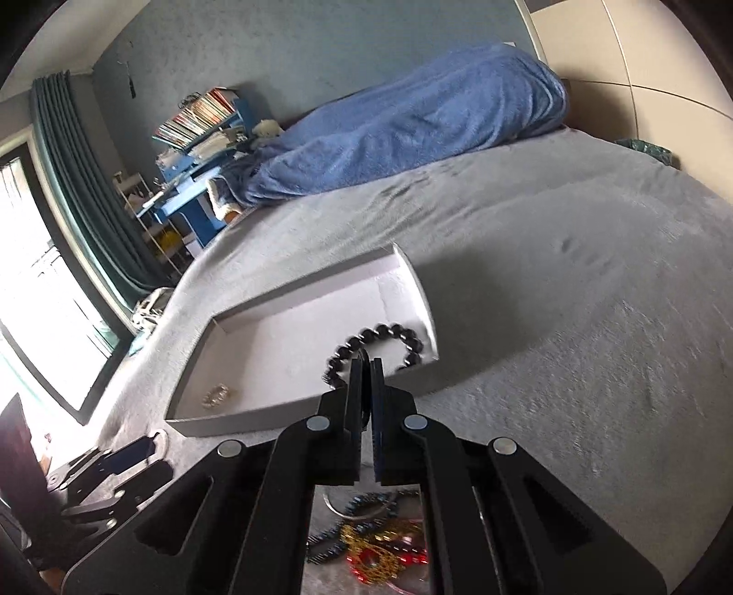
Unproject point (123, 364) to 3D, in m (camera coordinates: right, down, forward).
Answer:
(-1.676, 0.448, 1.408)

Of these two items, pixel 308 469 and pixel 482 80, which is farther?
pixel 482 80

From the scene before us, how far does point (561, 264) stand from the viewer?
0.817 feet

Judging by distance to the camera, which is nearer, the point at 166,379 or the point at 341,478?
the point at 341,478

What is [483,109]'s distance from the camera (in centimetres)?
66.8

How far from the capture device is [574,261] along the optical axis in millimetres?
244

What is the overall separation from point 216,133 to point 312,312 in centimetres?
124.4

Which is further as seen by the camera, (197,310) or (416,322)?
(197,310)

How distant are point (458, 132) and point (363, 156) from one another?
32.8 cm

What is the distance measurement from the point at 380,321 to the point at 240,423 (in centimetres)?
17.2

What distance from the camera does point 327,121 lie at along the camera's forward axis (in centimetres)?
101.8

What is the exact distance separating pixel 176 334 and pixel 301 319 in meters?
0.322

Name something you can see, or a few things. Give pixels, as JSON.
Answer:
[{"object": "tray", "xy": [293, 414]}]

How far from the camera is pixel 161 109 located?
4.329 feet

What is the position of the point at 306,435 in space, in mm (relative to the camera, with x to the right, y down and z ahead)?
(-16, 38, 72)

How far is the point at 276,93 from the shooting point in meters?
1.363

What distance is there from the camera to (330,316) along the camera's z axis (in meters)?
0.332

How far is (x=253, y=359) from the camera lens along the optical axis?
32.5cm
